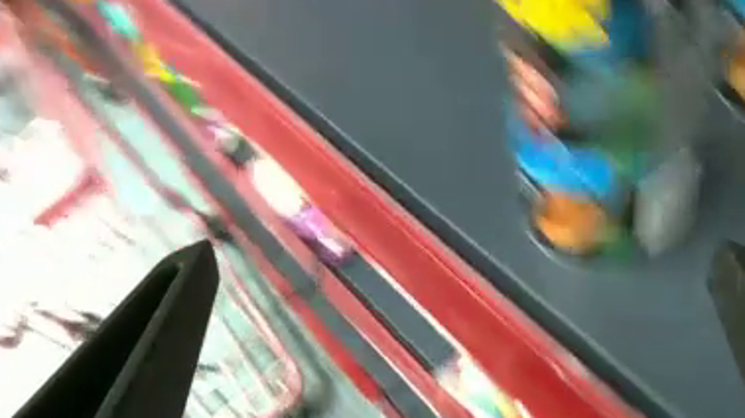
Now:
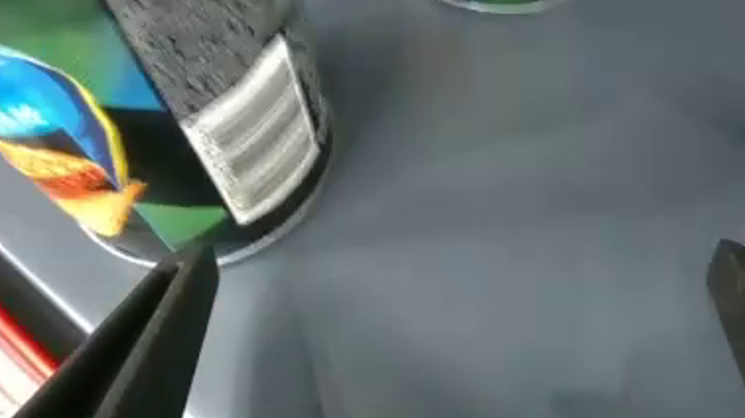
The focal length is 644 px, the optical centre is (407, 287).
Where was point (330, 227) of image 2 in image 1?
[682, 253]
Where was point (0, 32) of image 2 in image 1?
[609, 149]
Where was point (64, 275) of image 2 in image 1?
[524, 267]
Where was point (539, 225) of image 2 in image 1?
out of view
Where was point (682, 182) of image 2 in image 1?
out of view
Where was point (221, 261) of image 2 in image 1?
[618, 266]
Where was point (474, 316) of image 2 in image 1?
out of view
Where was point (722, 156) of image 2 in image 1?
out of view
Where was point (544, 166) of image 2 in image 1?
out of view
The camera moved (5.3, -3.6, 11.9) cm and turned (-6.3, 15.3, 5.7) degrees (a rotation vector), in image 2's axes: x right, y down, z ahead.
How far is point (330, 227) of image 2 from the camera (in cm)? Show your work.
In image 1: (682, 253)
Lens distortion: small
With the camera's turn undone = (682, 253) rotated by (6.3, -15.3, -5.7) degrees = (490, 169)
Disparity in x = 490 - 330 = 160 px
Pixels from centre = 490 - 407 = 83 px
Depth = (focal length * move right - pixels from centre * move ahead) / disparity = (644 * 5.3 - 83 * 11.9) / 160 = (3413.2 - 987.7) / 160 = 2425.5 / 160 = 15.2 cm
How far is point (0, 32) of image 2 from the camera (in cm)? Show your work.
In image 1: (609, 149)
Lens distortion: small
With the camera's turn undone = (609, 149) rotated by (6.3, -15.3, -5.7) degrees = (416, 69)
Disparity in x = 416 - 0 = 416 px
Pixels from centre = 416 - 407 = 9 px
Depth = (focal length * move right - pixels from centre * move ahead) / disparity = (644 * 5.3 - 9 * 11.9) / 416 = (3413.2 - 107.1) / 416 = 3306.1 / 416 = 7.9 cm
